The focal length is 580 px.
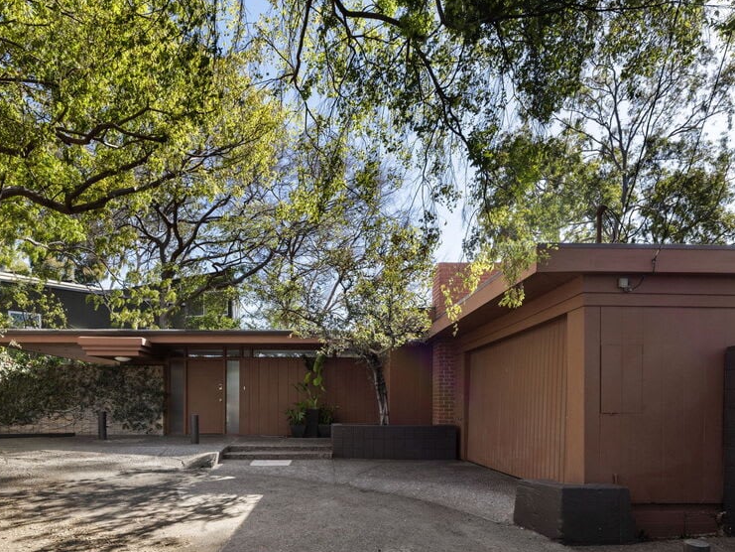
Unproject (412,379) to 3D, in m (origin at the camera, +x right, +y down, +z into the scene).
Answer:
(1.01, 2.41, 13.58)

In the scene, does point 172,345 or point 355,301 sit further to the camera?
point 172,345

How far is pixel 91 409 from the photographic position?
14473mm

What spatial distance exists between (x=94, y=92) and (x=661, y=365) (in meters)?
8.03

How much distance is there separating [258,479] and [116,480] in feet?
6.66

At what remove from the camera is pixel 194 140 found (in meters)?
11.9

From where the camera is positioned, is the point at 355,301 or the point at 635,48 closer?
the point at 635,48

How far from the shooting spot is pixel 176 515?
20.6 feet

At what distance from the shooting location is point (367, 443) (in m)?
11.2

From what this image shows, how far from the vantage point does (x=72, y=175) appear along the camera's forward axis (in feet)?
32.6

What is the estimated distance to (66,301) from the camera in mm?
23050

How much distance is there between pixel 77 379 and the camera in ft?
47.5

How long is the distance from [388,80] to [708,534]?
5.33 meters

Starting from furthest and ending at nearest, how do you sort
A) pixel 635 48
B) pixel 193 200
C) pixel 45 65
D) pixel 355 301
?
pixel 193 200 → pixel 355 301 → pixel 45 65 → pixel 635 48

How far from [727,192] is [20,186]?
16.0 m

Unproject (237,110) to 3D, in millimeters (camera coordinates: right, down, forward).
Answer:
(-2342, -2955, 10326)

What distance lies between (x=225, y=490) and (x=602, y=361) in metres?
4.97

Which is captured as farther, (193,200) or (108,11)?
(193,200)

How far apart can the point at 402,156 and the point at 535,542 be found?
12.9 feet

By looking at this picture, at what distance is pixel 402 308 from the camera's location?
412 inches

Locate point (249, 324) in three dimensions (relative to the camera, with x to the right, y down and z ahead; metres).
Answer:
(-3.93, 1.60, 19.03)

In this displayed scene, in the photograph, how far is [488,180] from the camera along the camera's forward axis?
5.62 m

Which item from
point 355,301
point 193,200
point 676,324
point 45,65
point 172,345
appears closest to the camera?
point 676,324
